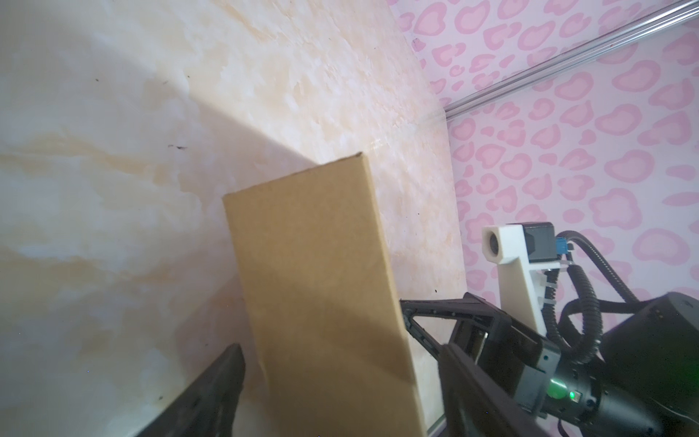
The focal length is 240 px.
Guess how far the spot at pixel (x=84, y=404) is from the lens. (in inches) Close to 3.9 in.
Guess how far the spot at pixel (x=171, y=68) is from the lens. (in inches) Close to 5.9 in.
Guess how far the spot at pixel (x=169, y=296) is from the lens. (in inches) Close to 5.1 in.
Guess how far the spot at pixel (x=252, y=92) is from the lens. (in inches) Close to 7.7 in.
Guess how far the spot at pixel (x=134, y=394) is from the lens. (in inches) Close to 4.4 in.
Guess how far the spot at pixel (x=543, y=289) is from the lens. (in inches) Close to 8.3 in.
